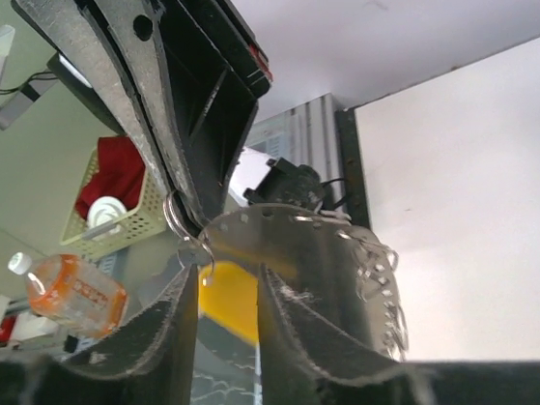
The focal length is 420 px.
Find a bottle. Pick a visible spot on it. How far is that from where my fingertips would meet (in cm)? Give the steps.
Where the fingertips would meet: pixel (226, 273), depth ≈ 14.9 cm
Bottle: pixel (78, 298), depth ≈ 64.5 cm
Ahead = object depth − fingertip depth = 64.5 − 14.9 = 49.6 cm
Right of the fingertips ≈ -23.5 cm
Down from the fingertips ≈ 9.4 cm
Distance = √(ahead² + right² + down²) = √(49.6² + (-23.5)² + 9.4²) = 55.7 cm
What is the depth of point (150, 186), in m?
0.776
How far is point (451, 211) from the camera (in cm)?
50.7
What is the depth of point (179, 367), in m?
0.086
